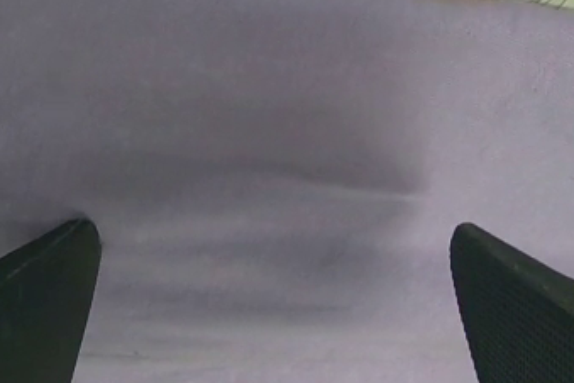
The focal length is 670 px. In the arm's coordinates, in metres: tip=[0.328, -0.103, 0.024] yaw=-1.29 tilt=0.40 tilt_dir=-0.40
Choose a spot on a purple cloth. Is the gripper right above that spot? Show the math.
Purple cloth: at (278, 139)
Spot straight below the gripper: (257, 209)
Gap right in the picture ≈ 0.004 m
Gap up in the picture ≈ 0.019 m
Picture right, in the arm's axes = (cos(yaw), sin(yaw)) = (cos(-1.29), sin(-1.29)) = (0.277, -0.961)
Picture up, in the arm's axes = (-sin(yaw), cos(yaw)) = (0.961, 0.277)
Move = gap right × picture right + gap up × picture up = 0.004 × (0.277, -0.961) + 0.019 × (0.961, 0.277) = (0.019, 0.001) m
New position = tip + move = (0.328, -0.103) + (0.019, 0.001) = (0.347, -0.102) m
Length of the move = √(0.019² + 0.001²) = 0.019 m
Lined up (within 0.02 m)? 0.019 < 0.02, so yes
